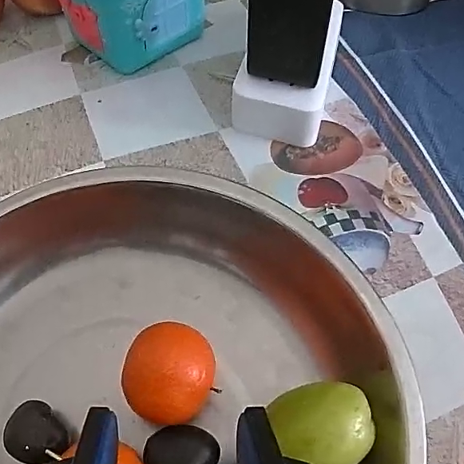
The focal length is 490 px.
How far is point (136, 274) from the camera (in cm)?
23.0
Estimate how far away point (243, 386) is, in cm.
20.7
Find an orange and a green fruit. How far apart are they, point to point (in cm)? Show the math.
Orange: pixel (168, 373), depth ≈ 17.6 cm
Green fruit: pixel (323, 423), depth ≈ 16.4 cm
Gap in the image plane ≈ 5.8 cm
Depth gap = 17.6 - 16.4 = 1.2 cm
Straight-line distance = √(gap in the image plane² + depth gap²) = √(5.8² + 1.2²) = 5.9 cm
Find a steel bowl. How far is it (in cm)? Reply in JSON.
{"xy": [35, 307], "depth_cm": 22.8}
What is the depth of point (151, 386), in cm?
17.8
